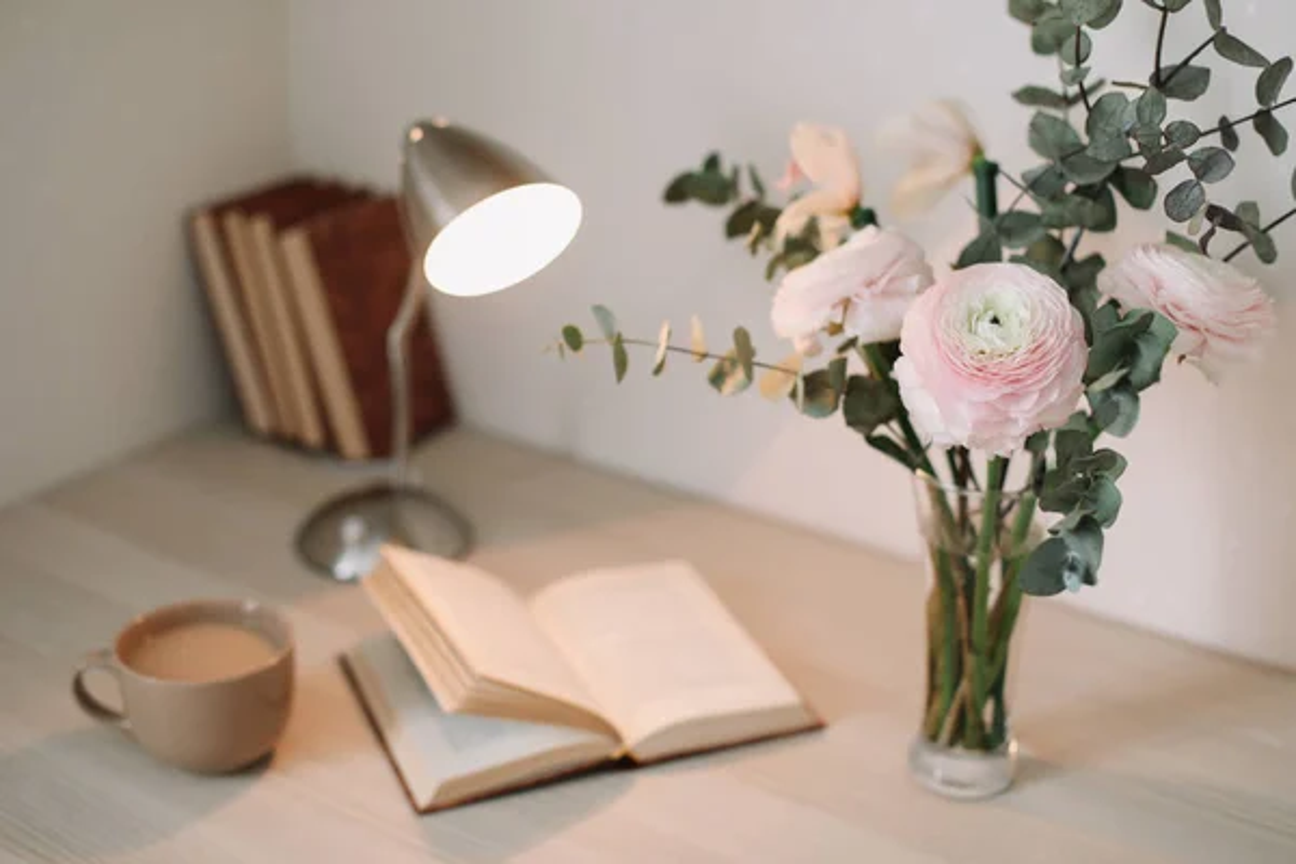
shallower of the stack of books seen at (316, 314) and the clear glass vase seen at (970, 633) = The clear glass vase
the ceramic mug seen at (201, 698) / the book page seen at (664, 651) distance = 0.9ft
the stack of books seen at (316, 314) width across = 0.5ft
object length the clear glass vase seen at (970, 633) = 0.6ft
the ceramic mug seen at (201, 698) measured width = 0.4ft
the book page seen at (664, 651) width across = 0.3ft
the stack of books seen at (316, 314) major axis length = 0.7ft
